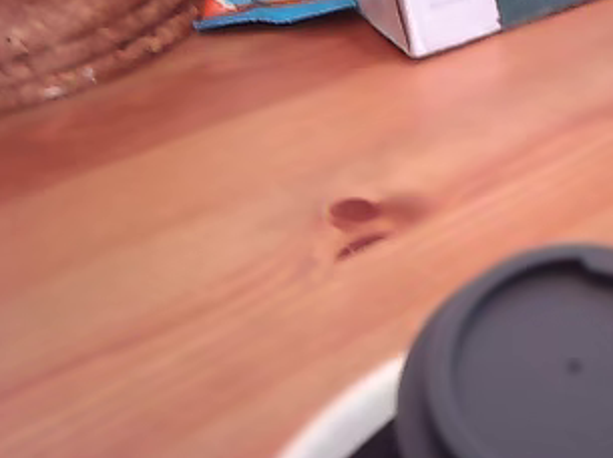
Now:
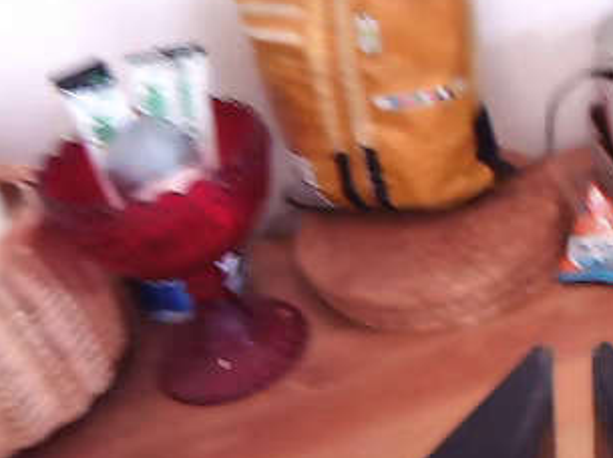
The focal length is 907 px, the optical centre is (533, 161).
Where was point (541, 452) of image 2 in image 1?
on the gripper
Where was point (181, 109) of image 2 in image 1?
out of view
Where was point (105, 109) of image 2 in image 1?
out of view
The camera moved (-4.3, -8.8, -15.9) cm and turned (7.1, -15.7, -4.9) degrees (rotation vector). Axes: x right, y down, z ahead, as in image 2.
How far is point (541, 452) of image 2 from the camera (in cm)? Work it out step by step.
Same point in image 1: it moves with the camera, so can't triangulate
Depth by eye: about 11.0 cm
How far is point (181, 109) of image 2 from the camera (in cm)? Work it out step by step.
Same point in image 1: out of view, so can't triangulate
Depth by eye: about 48.6 cm
